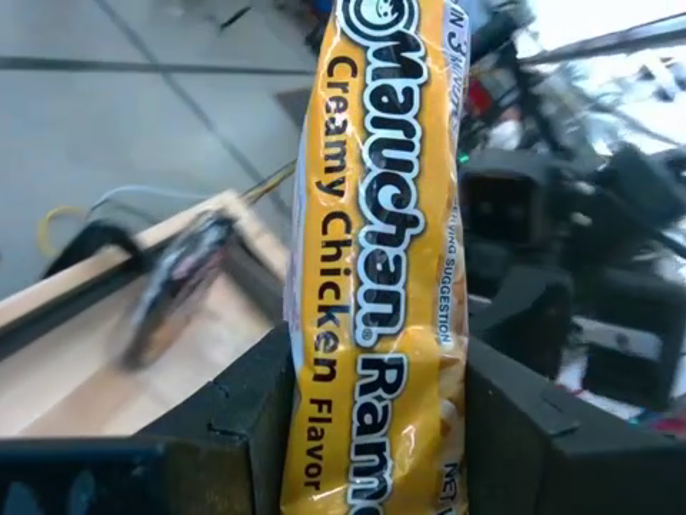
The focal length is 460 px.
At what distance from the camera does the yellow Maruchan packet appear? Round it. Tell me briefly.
Roughly 7 cm from the viewpoint.

